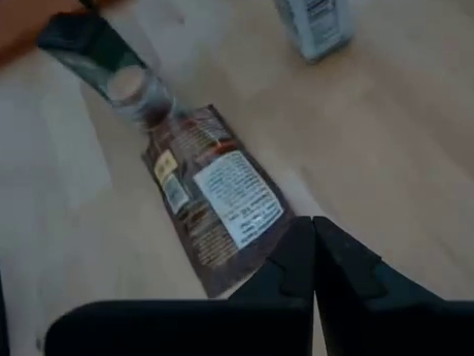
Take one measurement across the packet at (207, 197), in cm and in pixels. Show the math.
Physical size ≈ 7.4 cm
Edge pixels: (170, 217), (262, 169)
Apparent size = √((262 − 170)² + (217 − 169)²) = 104 px
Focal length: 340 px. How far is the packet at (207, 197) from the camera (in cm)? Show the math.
Distance from the camera = focal length × physical size / apparent size = 340 × 7.4 / 104 = 24.2 cm
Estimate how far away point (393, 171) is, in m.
0.219
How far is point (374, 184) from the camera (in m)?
0.219
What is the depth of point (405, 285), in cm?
6.2
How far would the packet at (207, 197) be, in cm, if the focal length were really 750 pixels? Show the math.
Distance from the camera = focal length × physical size / apparent size = 750 × 7.4 / 104 = 53.4 cm
